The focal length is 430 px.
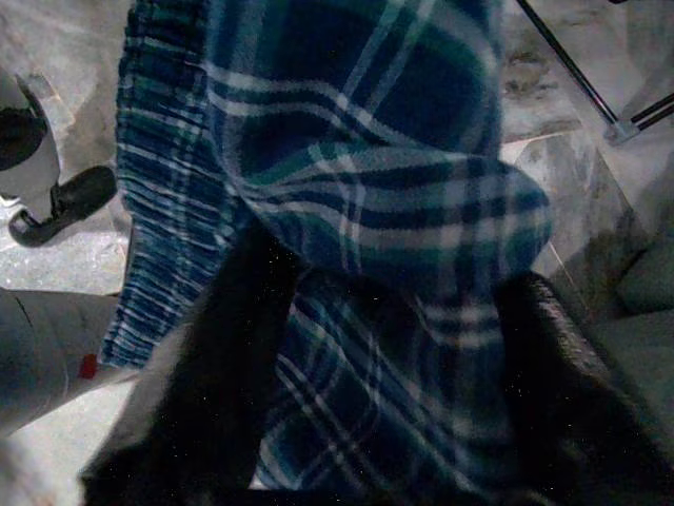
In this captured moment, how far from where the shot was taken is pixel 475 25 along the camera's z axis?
0.069 m

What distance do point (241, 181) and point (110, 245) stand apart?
0.713 meters

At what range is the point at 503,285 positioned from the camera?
0.254 feet

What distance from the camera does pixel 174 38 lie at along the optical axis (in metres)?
0.101

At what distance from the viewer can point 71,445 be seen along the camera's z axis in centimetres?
64.4

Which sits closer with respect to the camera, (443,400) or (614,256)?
(443,400)

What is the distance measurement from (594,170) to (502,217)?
1.136m

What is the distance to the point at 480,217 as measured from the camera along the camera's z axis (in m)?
0.065

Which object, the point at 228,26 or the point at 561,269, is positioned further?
the point at 561,269

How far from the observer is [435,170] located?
0.211 feet

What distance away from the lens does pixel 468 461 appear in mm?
69

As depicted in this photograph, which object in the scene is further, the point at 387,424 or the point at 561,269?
the point at 561,269

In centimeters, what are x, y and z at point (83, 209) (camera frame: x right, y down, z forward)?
(-40.3, -6.1, 67.6)

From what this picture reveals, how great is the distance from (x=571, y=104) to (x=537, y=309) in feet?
3.794

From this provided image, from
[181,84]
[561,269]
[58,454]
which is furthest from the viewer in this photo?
[561,269]

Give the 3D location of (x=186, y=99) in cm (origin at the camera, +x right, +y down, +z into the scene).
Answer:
(-3.7, -3.6, 10.5)

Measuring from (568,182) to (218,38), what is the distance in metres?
1.078

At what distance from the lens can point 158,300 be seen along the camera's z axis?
0.418 ft

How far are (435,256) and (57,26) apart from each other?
3.060ft

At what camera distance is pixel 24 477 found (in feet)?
2.039

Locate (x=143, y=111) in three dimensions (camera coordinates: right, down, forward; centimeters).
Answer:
(-4.9, -3.4, 10.7)

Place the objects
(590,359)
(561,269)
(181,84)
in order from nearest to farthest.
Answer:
(590,359)
(181,84)
(561,269)

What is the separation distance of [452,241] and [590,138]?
1.165m
